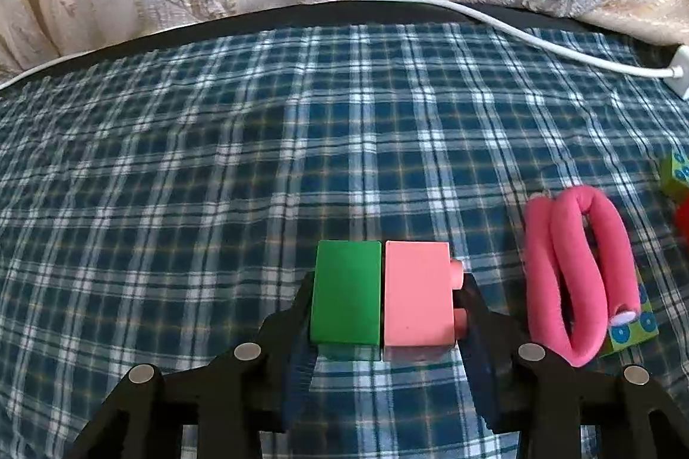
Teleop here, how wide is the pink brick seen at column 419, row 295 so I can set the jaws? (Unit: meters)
0.019 meters

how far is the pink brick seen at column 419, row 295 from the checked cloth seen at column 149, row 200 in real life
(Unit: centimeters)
16.0 centimeters

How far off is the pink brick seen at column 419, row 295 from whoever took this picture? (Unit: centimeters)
9.9 centimeters

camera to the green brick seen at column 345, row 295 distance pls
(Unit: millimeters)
98 millimeters

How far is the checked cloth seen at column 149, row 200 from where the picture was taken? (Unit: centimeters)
17.1 centimeters

